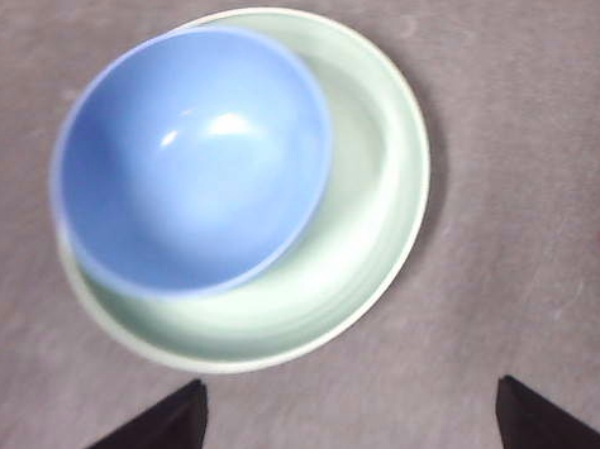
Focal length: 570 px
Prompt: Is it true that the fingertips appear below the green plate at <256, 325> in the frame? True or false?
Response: true

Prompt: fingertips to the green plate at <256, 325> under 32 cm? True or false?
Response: true

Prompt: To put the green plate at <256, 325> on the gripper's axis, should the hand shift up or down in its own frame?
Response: down

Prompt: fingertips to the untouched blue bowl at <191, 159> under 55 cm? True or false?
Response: true

